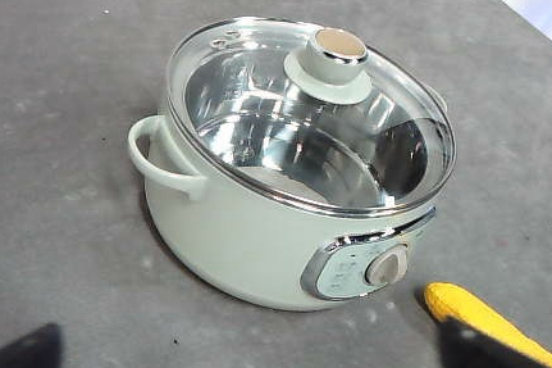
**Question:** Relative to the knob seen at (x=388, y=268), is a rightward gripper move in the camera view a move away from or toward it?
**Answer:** toward

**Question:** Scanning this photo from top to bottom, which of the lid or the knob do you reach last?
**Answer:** the knob

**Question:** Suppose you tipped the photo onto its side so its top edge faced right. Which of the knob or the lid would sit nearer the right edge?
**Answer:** the lid

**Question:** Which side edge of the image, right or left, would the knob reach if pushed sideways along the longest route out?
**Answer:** left

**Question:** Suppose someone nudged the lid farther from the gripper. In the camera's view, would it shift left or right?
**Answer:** right

